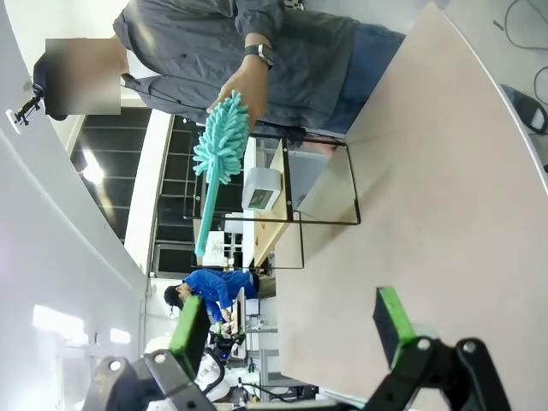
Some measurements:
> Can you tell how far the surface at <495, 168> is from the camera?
approximately 293mm
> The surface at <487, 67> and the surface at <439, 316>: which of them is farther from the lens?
the surface at <439, 316>
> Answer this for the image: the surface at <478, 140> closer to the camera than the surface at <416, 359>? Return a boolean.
false
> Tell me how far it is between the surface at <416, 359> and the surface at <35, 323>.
approximately 2874mm
